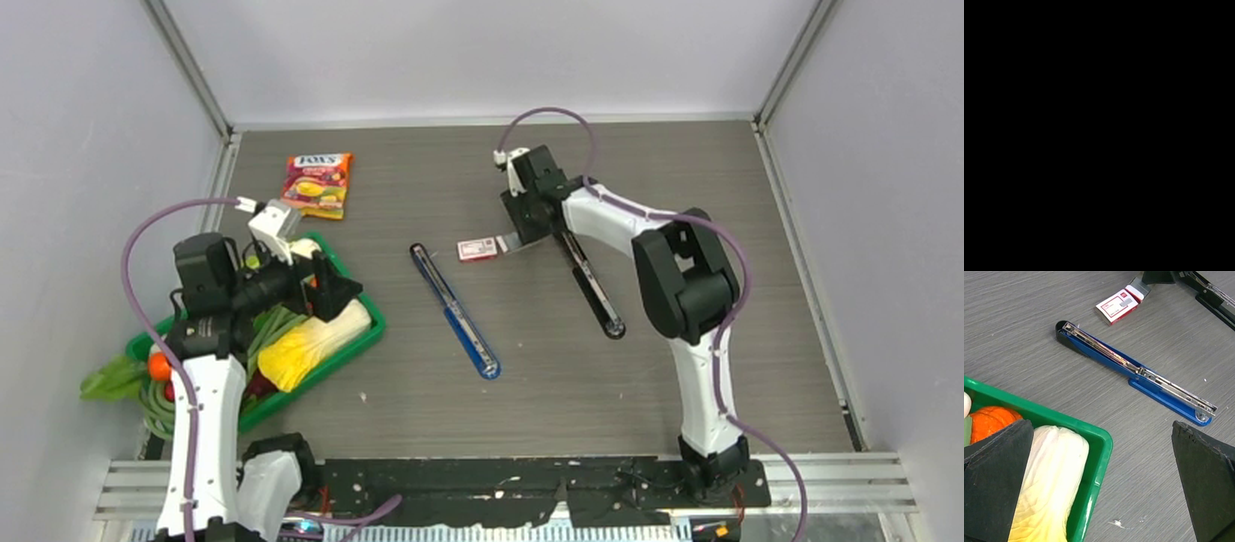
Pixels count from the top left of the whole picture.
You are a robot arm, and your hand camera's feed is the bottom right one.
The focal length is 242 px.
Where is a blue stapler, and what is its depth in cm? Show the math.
Position in the image: (1137, 373)
Edges: (1055, 327), (1212, 419)
Apparent size = √((1212 - 1055)² + (419 - 327)²) = 182 px
Actual size ≈ 28.9 cm
Depth = focal length · actual size / apparent size = 242 · 28.9 / 182 = 38.4 cm
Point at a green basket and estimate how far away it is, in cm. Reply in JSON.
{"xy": [1033, 408], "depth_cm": 27.1}
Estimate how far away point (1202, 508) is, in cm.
10.4
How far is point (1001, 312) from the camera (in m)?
0.361
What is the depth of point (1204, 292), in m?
0.464
